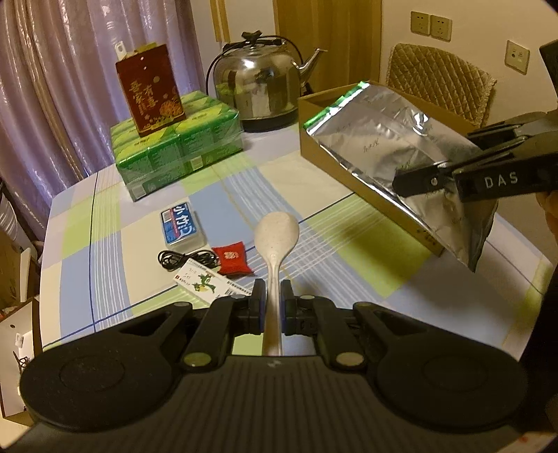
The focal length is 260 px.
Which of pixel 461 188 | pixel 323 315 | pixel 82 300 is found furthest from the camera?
pixel 82 300

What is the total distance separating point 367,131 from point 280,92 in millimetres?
461

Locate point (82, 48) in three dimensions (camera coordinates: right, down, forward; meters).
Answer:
(-0.976, -0.886, 0.820)

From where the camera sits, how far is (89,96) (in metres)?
1.00

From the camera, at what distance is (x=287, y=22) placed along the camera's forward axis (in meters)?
0.60

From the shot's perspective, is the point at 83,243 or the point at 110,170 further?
the point at 110,170

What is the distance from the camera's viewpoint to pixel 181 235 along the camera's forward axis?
1.191 ft

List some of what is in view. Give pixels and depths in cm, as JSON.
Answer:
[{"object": "checked tabletop", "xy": [314, 195], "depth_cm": 44.4}, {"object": "pale spoon", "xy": [276, 232], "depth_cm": 17.4}, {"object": "quilted chair", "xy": [439, 80], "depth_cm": 66.6}]

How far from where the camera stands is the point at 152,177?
1.523 ft

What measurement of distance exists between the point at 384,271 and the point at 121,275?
39.2 centimetres

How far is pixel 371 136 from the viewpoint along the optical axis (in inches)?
7.77

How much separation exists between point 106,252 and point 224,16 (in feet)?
3.11

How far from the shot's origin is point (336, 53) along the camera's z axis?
29.98 inches

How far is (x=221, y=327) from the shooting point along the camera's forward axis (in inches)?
3.08

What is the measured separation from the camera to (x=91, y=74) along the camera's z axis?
940mm

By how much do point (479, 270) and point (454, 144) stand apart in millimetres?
261

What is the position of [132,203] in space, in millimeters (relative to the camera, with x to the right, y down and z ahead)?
(-289, -39, 475)

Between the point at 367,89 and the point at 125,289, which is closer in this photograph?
the point at 367,89
